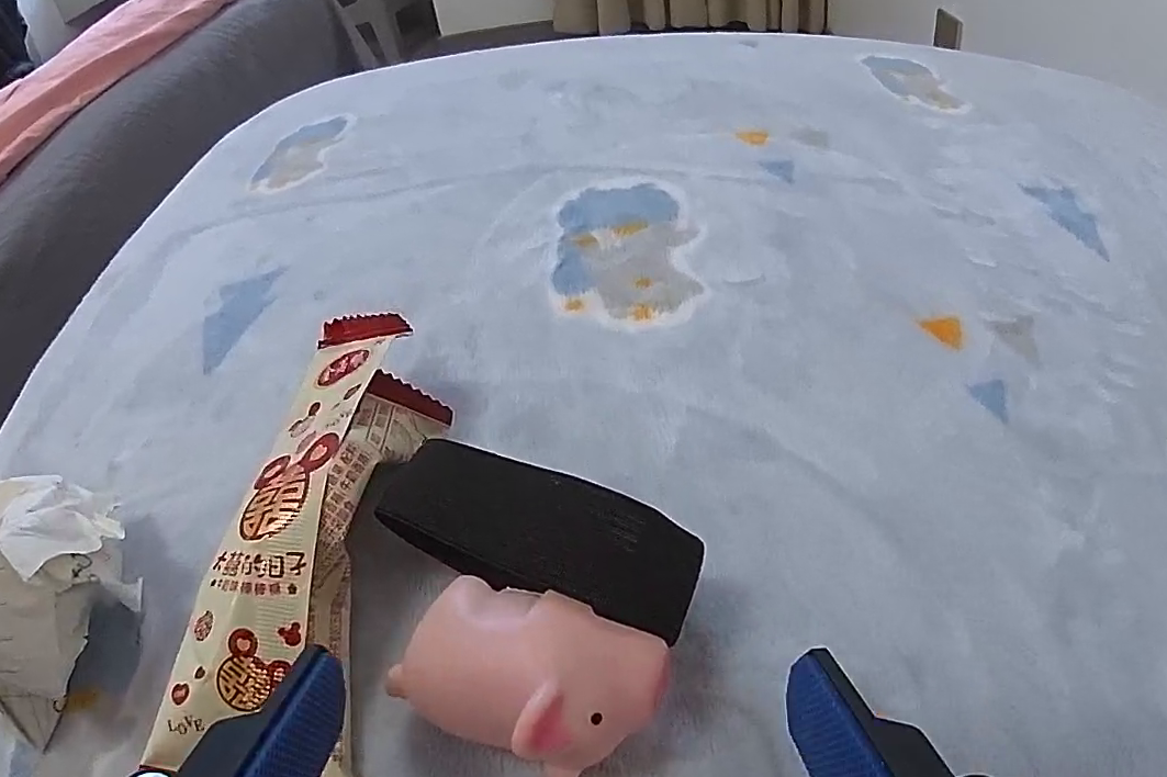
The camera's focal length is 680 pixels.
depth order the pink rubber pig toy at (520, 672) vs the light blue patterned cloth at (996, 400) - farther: The light blue patterned cloth.
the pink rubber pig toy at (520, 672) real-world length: 1.7 in.
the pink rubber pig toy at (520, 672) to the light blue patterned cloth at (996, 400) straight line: 5.8 in.
